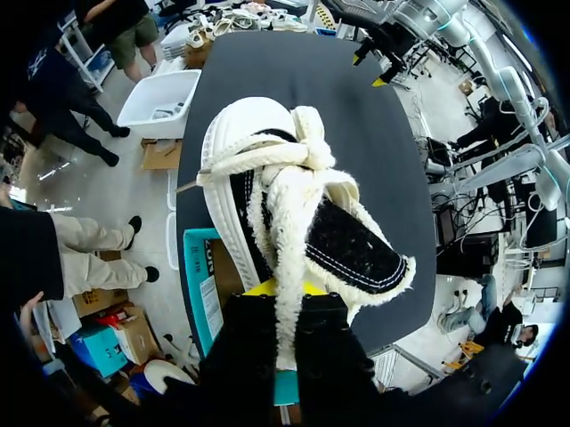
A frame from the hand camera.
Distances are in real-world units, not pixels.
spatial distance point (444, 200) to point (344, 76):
47 inches
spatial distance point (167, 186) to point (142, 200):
10 inches
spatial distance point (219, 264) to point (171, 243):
35 inches
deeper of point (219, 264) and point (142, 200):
point (142, 200)
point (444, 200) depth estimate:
41 inches
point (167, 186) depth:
42 inches
